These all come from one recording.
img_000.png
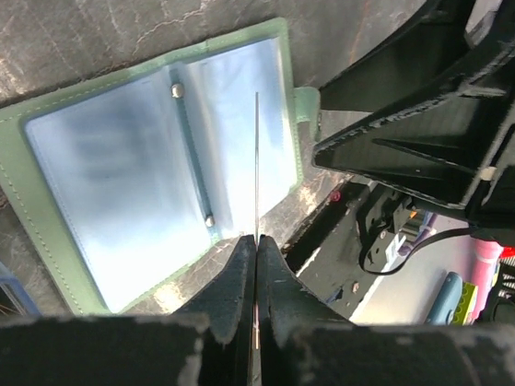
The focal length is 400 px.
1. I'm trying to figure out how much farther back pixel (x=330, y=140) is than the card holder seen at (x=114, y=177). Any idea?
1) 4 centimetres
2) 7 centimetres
1
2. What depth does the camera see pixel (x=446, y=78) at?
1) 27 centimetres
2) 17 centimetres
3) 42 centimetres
2
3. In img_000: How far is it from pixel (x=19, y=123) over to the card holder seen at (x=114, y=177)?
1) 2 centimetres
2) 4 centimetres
2
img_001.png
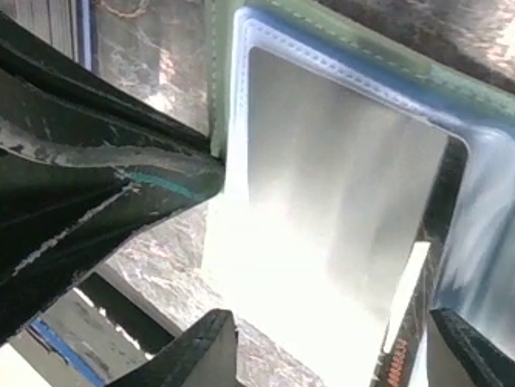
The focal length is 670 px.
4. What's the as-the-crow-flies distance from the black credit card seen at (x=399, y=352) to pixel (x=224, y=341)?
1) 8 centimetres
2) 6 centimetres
2
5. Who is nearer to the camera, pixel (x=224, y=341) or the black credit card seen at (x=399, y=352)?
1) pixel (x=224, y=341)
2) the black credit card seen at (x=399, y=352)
1
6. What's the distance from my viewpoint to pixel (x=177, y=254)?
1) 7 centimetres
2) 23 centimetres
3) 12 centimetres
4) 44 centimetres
2
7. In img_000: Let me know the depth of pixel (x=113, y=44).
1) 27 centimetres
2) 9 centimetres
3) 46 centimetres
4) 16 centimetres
4
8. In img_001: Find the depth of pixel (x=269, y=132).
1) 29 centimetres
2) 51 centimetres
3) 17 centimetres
3
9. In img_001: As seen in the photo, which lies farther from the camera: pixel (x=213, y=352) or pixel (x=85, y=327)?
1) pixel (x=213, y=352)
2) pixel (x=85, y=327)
2
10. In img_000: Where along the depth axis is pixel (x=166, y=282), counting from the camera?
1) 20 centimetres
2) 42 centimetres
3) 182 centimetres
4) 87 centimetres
1
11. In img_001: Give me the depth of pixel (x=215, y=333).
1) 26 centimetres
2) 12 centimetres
2
